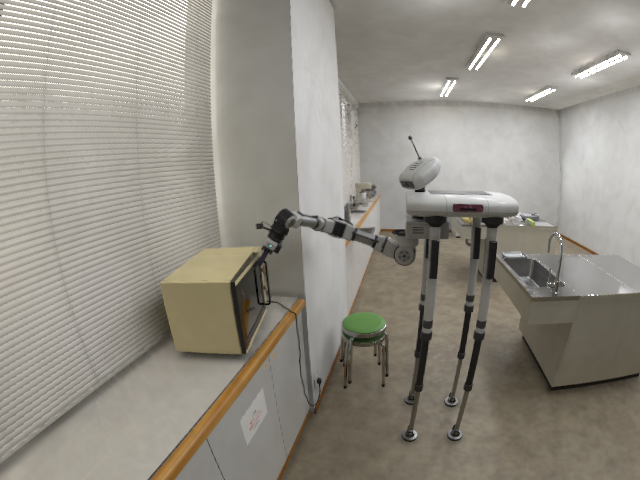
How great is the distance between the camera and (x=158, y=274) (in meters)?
1.181

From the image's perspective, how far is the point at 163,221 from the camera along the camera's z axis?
3.980ft

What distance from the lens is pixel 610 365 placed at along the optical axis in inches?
56.18

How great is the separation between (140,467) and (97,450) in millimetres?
162

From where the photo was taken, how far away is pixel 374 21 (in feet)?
8.100

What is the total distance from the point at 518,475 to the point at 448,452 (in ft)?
1.475

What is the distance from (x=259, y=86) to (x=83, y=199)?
1.002 metres

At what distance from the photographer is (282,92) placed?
1.397 m

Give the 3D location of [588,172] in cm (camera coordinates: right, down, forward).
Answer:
(533.1, -134.0, 444.5)

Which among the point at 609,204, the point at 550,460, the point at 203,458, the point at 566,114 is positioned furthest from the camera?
the point at 566,114

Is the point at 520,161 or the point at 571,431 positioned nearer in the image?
the point at 571,431

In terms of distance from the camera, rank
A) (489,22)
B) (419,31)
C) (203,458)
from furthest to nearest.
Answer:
(419,31) → (489,22) → (203,458)

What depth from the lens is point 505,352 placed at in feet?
7.321

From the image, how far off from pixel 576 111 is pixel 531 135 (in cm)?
129.2

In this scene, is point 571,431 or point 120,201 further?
point 571,431

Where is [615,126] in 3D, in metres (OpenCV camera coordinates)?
(5.034, -1.934, 3.324)

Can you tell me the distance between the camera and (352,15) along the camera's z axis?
2.350m

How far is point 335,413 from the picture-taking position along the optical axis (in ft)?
5.990

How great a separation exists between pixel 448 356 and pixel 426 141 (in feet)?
17.499

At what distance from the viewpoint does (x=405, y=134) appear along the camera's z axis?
6.500m

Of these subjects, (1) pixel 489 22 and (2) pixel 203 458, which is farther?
(1) pixel 489 22

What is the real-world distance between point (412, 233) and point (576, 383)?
179.6 centimetres

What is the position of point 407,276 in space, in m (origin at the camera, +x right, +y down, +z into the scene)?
(1.229, 0.513, 4.231)
